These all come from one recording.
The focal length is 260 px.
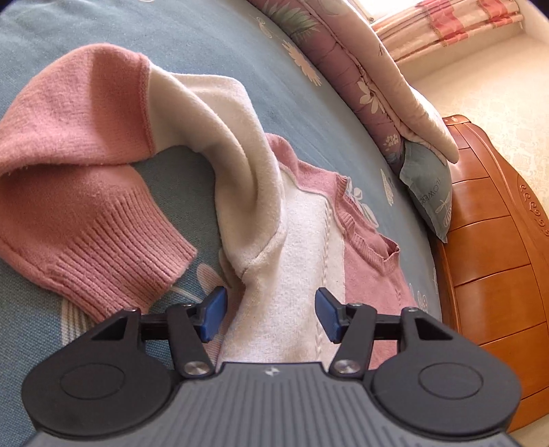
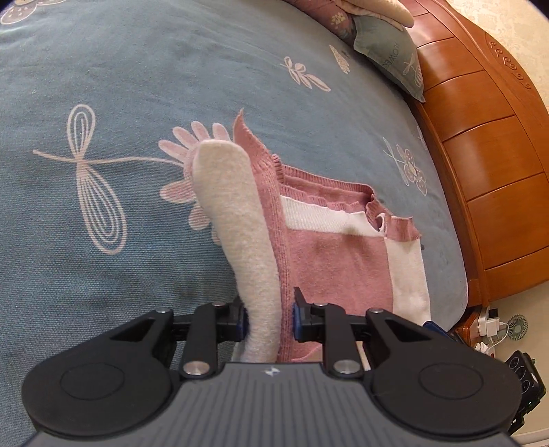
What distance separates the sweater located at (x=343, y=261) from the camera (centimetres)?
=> 26.7
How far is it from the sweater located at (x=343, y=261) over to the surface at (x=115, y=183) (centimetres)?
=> 23.2
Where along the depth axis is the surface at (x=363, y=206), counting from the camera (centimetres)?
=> 35.9
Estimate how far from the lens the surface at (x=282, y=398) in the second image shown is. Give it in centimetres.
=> 5.0
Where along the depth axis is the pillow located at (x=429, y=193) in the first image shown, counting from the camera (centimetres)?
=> 78.2
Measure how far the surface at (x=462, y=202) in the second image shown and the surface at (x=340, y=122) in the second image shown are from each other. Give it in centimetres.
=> 65.6
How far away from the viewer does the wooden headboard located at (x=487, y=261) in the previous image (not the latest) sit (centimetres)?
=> 74.6
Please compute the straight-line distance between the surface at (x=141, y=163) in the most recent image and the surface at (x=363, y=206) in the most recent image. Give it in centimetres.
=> 29.9
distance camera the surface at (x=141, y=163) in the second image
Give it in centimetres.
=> 18.7
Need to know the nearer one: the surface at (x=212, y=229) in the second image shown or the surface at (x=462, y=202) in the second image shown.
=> surface at (x=212, y=229) in the second image shown
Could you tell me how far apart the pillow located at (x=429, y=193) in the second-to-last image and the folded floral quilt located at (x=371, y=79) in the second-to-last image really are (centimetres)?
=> 44.4
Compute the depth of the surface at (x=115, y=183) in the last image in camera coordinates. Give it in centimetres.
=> 17.0
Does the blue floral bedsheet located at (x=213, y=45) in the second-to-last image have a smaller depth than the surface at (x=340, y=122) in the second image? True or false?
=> True
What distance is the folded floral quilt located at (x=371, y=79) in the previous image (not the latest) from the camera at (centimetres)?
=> 68.9
